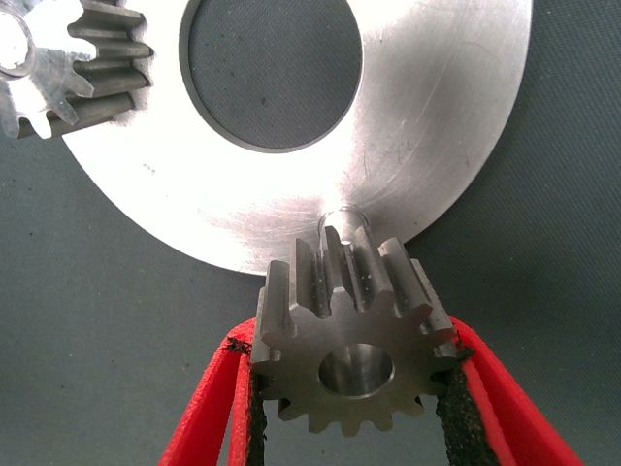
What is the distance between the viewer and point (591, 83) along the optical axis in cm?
10.9

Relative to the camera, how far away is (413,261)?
0.086 m

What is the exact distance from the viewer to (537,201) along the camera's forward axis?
4.90 inches

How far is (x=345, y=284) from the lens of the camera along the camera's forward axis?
7.0 cm

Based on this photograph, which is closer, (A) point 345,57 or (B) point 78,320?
(A) point 345,57

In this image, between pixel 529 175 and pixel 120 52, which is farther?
pixel 529 175

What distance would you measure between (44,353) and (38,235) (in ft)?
0.200

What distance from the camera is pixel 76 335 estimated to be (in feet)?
0.519

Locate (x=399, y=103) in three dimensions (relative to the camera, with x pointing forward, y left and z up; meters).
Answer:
(0.107, -0.024, 0.036)

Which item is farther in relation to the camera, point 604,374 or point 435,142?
point 604,374

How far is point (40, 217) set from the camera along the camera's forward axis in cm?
13.5

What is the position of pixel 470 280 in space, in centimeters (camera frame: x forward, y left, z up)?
(13.8, -5.7, -1.9)

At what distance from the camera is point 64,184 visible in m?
0.129

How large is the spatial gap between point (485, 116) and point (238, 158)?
0.244 feet

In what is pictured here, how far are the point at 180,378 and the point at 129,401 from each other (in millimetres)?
32

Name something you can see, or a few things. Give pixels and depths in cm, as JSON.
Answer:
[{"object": "small shiny silver spur gear", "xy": [354, 340], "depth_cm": 7.2}]

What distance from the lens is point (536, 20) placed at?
102 mm

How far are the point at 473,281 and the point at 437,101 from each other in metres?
0.069
